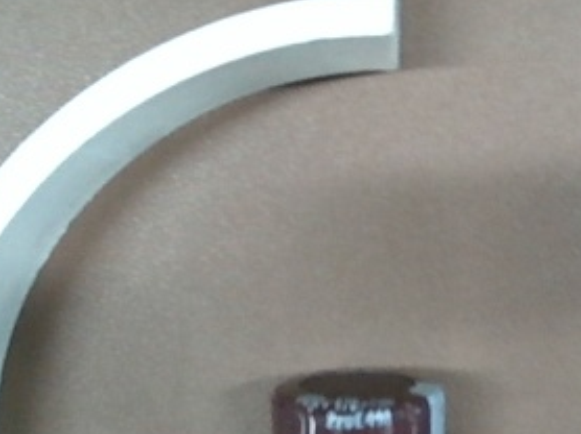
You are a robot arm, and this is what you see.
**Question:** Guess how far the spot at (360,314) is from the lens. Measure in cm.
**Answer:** Roughly 15.4 cm

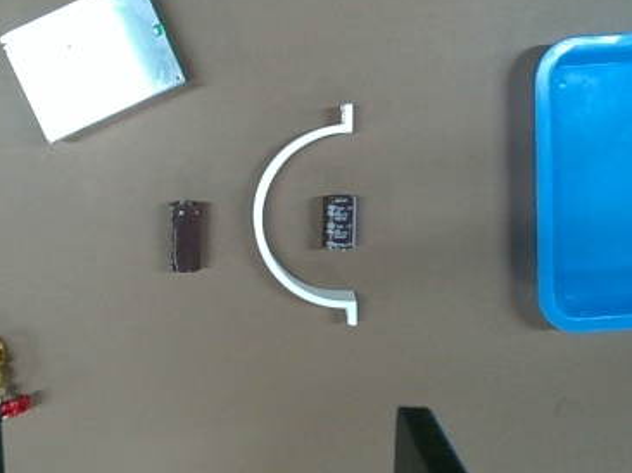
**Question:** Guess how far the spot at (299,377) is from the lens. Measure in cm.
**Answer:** Roughly 65.4 cm

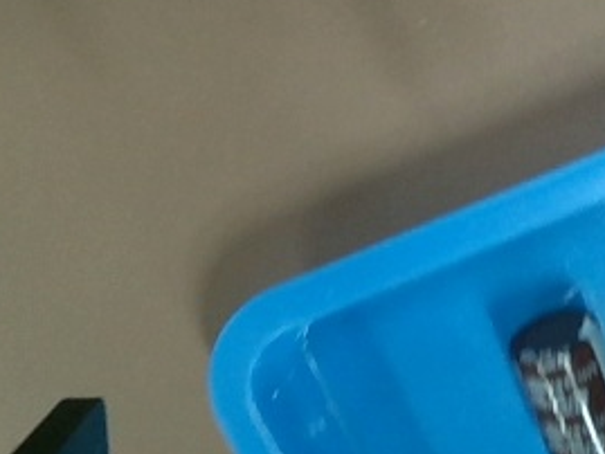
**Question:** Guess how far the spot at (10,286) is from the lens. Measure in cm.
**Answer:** Roughly 31.9 cm

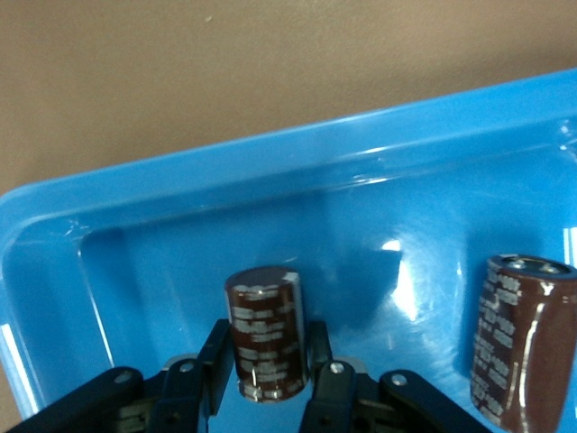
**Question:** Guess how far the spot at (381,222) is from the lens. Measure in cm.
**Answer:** Roughly 14.4 cm

